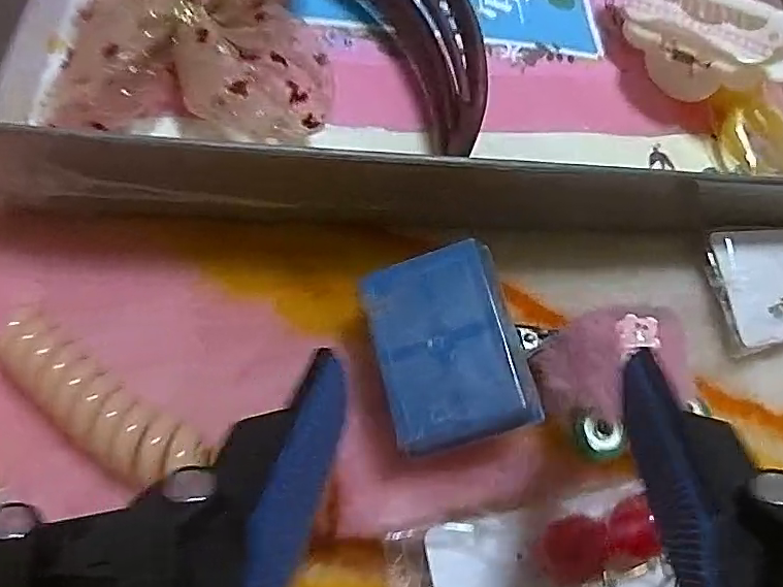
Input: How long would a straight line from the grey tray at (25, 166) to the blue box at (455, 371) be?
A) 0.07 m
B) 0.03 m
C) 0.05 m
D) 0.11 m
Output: D
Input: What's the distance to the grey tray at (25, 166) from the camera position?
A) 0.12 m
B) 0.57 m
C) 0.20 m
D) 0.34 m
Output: A
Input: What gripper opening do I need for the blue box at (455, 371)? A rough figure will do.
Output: 0.03 m
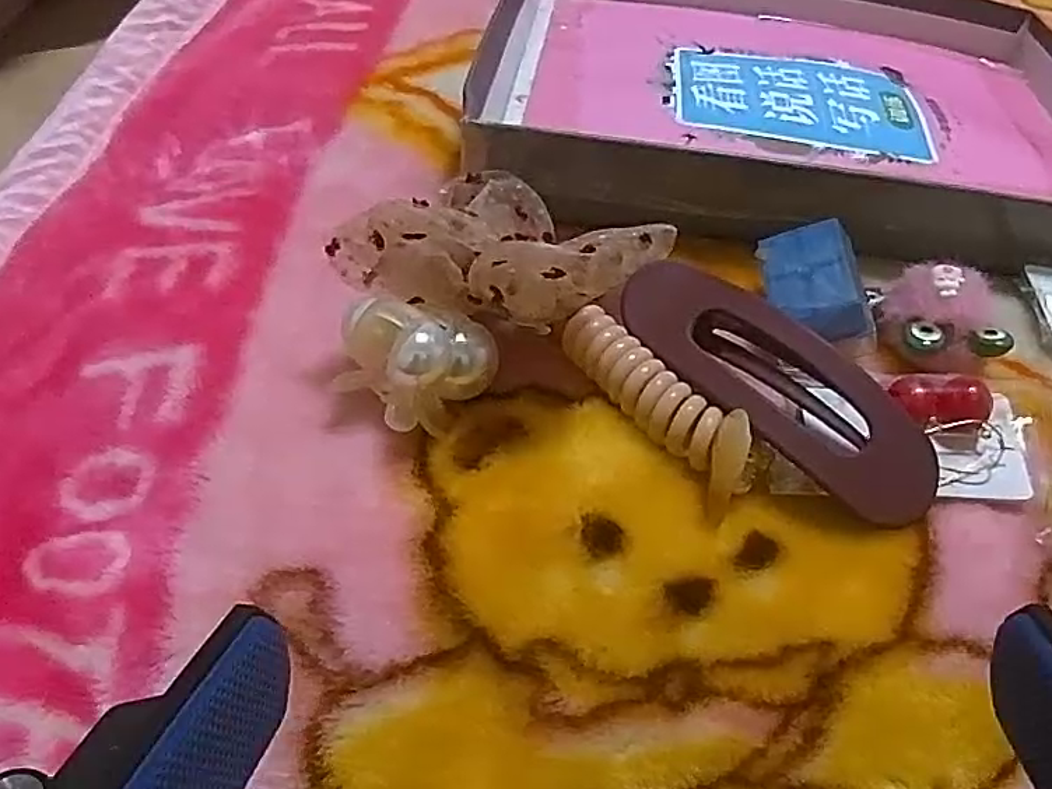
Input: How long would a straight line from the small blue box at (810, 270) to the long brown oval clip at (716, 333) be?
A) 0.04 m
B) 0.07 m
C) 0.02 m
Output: A
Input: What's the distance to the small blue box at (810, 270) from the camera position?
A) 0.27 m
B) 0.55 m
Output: A
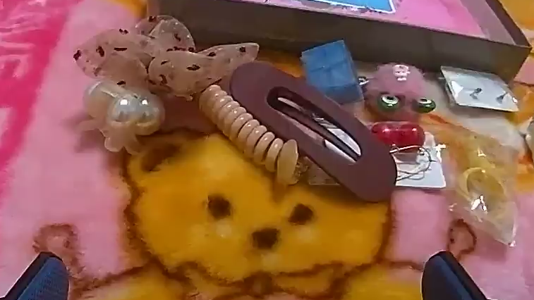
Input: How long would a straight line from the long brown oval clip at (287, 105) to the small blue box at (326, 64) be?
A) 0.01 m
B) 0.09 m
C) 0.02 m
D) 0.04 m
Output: D
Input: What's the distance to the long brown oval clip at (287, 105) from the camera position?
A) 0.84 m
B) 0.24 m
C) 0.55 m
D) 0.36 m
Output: B
